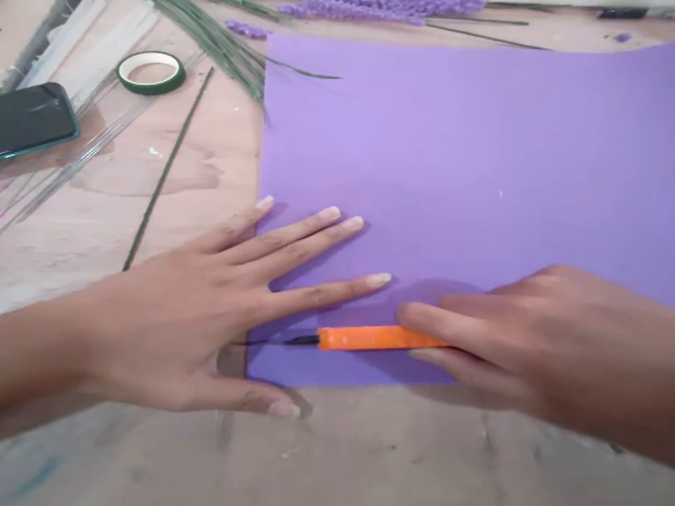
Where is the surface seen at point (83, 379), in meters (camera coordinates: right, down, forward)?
(-0.116, 0.076, 0.168)

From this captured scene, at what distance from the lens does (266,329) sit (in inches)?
9.00

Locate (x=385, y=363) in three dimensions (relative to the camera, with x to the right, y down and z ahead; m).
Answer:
(0.026, 0.084, 0.230)

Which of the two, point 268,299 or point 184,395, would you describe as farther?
point 268,299

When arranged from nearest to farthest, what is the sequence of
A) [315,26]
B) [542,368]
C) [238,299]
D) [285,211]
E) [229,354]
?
[542,368], [238,299], [229,354], [285,211], [315,26]

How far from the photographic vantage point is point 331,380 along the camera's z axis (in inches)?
8.87

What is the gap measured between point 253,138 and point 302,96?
62 mm

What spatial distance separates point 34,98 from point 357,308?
31.3 cm

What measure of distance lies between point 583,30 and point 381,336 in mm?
446

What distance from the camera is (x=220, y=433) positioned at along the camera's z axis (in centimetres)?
21.1

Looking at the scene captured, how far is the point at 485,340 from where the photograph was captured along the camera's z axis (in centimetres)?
17.6

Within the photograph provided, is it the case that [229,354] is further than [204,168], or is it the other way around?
[204,168]

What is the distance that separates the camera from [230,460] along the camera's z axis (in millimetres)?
206

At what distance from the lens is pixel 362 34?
32.4 centimetres

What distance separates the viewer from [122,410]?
206mm

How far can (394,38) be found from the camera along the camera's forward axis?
1.058ft

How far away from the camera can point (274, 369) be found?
22.2cm

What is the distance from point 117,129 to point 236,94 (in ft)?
0.340

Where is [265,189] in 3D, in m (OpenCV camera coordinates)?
(-0.054, -0.063, 0.263)

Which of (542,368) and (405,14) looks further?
(405,14)

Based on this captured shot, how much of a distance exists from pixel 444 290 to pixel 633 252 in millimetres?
136

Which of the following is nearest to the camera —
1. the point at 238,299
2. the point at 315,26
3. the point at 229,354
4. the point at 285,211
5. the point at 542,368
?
the point at 542,368

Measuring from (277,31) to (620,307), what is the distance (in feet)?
1.256
